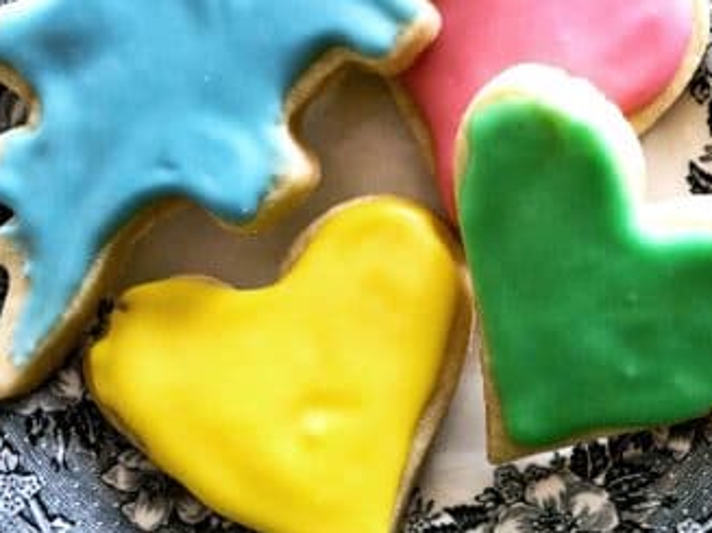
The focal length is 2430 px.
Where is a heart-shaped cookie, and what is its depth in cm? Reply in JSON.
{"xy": [297, 381], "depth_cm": 41.4}
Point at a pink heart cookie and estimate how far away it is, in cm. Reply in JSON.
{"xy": [558, 25], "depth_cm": 41.2}
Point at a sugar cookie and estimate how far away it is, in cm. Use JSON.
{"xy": [207, 40], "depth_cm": 40.7}
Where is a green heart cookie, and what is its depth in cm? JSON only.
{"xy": [610, 275], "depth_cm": 40.5}
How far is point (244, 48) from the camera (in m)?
0.406
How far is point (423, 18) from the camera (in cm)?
40.7
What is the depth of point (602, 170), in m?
0.399
